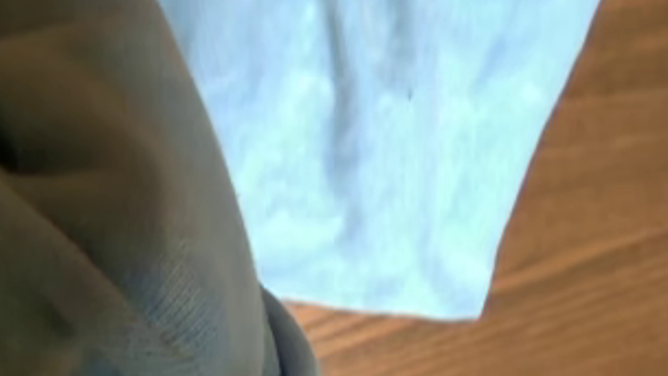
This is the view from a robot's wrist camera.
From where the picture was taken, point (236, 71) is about 9.1 inches away.
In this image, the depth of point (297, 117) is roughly 9.6 inches.
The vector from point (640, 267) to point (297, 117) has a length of 8.4 inches.
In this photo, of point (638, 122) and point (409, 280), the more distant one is point (638, 122).
